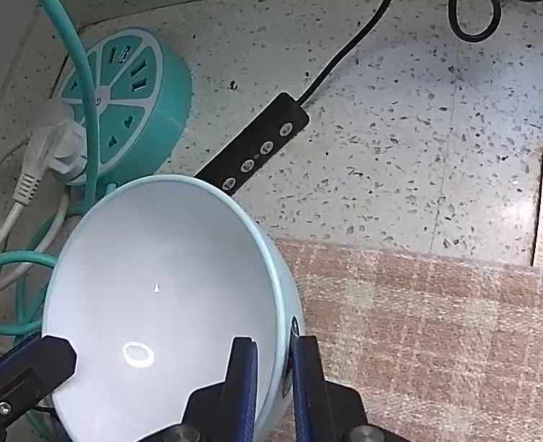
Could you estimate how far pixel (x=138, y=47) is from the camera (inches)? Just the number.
10.7
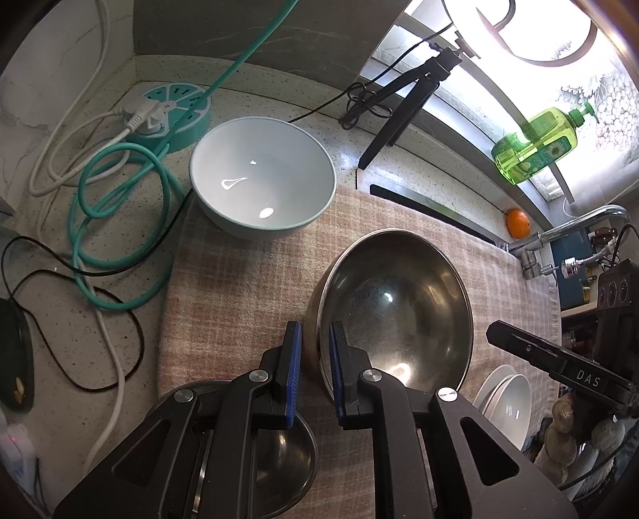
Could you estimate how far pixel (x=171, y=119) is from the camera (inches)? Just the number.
8.2
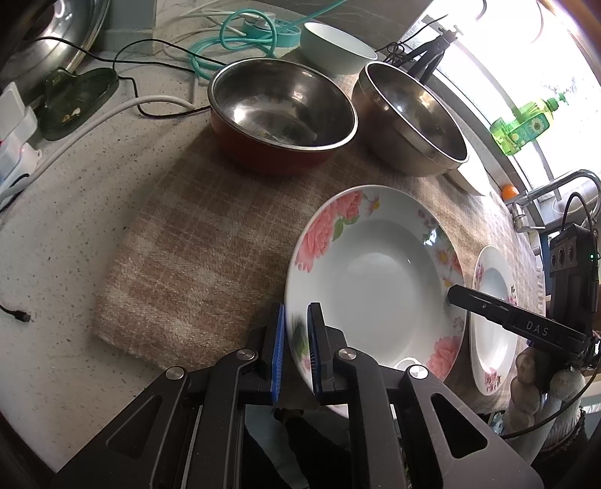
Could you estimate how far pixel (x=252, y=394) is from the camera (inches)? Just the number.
2.6
